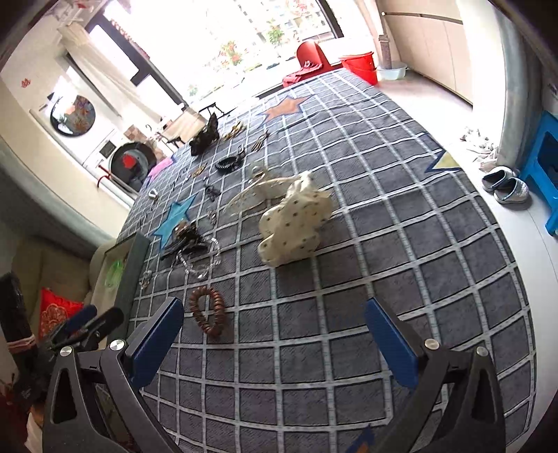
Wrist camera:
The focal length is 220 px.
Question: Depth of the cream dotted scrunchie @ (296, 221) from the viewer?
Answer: Roughly 16.2 centimetres

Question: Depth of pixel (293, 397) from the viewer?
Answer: Roughly 13.6 centimetres

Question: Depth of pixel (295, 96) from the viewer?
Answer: Roughly 43.5 centimetres

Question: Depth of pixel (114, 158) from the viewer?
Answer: Roughly 138.7 centimetres

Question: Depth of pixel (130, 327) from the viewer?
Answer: Roughly 28.1 centimetres

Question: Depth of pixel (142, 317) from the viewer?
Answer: Roughly 27.7 centimetres

